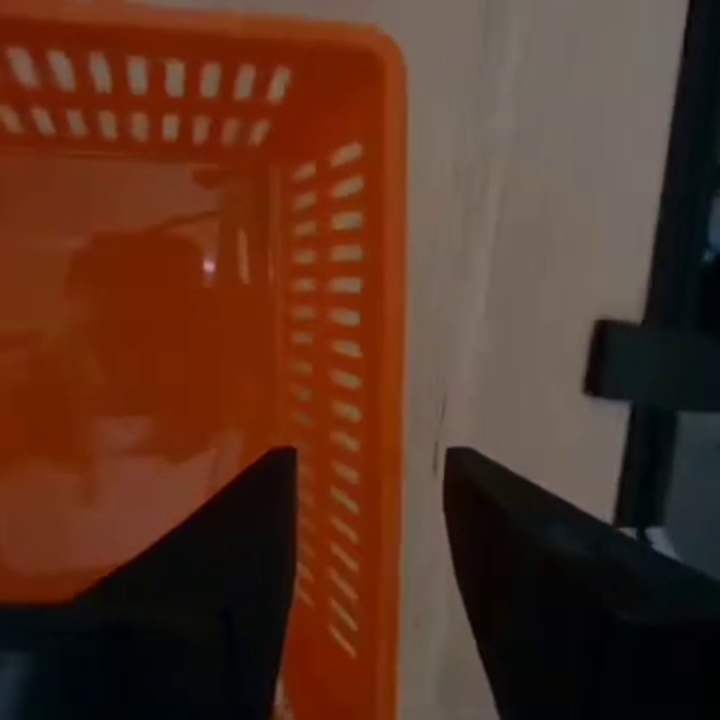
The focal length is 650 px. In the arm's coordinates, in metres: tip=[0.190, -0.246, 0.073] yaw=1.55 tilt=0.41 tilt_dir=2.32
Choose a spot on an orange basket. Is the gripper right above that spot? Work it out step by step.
Orange basket: pixel (61, 197)
Spot straight below the gripper: (281, 421)
Gap right in the image ≈ -0.055 m
Gap up in the image ≈ 0.058 m
Image right, in the arm's axes = (cos(yaw), sin(yaw)) = (cos(1.55), sin(1.55)) = (0.021, 1.000)
Image up, in the arm's axes = (-sin(yaw), cos(yaw)) = (-1.000, 0.021)
Move = gap right × image right + gap up × image up = -0.055 × (0.021, 1.000) + 0.058 × (-1.000, 0.021) = (-0.059, -0.054) m
Target = tip + move = (0.190, -0.246) + (-0.059, -0.054) = (0.131, -0.300) m
Length of the move = √((-0.059)² + (-0.054)²) = 0.080 m
Lined up (within 0.02 m)? 0.080 ≥ 0.02, so no
